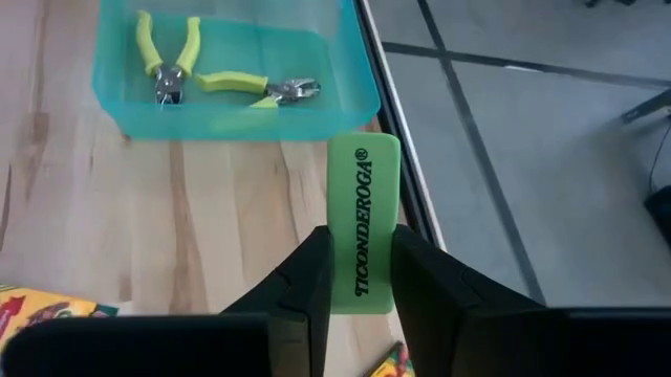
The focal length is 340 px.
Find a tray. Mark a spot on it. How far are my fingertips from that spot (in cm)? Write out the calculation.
Where the fingertips would meet: pixel (366, 244), depth ~ 10.9 cm
Tray: pixel (126, 109), depth ~ 27.0 cm
Ahead = object depth - fingertip depth = 27.0 - 10.9 = 16.1 cm
Right of the fingertips ~ -17.5 cm
Down from the fingertips ~ -8.0 cm
Straight-line distance = sqrt(ahead**2 + right**2 + down**2) = sqrt(16.1**2 + (-17.5)**2 + (-8.0)**2) = 25.1 cm
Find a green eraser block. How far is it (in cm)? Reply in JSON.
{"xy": [363, 225], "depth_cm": 10.0}
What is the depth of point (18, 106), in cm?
29.6
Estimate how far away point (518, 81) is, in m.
2.089
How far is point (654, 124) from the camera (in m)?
2.420
